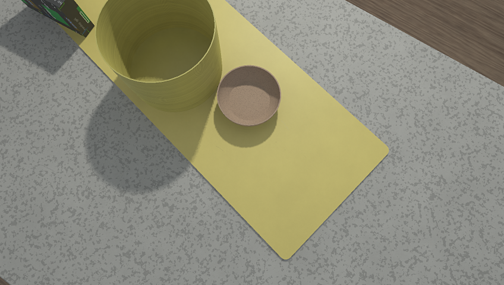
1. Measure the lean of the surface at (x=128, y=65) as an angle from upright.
3°
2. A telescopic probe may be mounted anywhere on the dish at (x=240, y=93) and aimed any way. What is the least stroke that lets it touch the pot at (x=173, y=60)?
0.007 m
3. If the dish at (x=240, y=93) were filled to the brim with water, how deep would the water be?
0.024 m
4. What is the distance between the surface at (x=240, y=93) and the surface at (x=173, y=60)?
0.114 m
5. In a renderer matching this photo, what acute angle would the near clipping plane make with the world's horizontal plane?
13°
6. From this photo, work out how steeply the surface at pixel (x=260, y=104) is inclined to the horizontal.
0°
